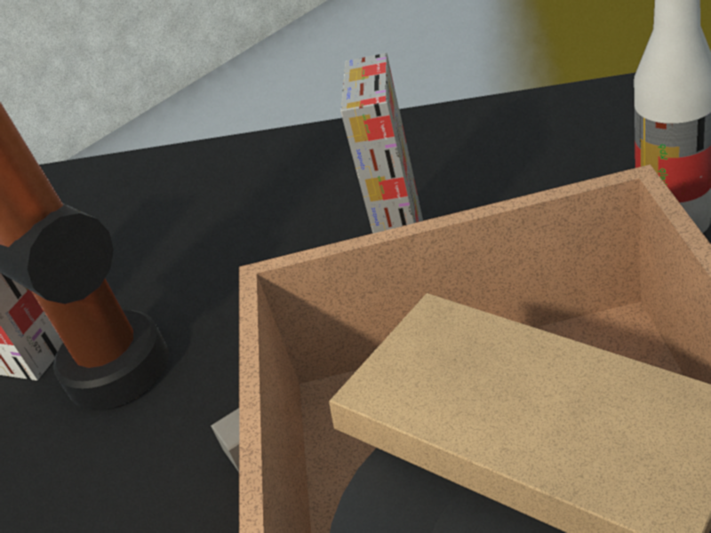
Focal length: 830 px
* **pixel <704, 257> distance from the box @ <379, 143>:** 0.256 meters
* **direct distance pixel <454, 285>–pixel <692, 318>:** 0.166 meters
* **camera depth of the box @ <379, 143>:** 0.645 meters
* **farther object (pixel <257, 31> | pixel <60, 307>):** pixel <257, 31>
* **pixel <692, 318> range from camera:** 0.538 meters
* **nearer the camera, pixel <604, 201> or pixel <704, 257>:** pixel <704, 257>
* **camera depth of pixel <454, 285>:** 0.617 meters
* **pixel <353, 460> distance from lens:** 0.592 meters
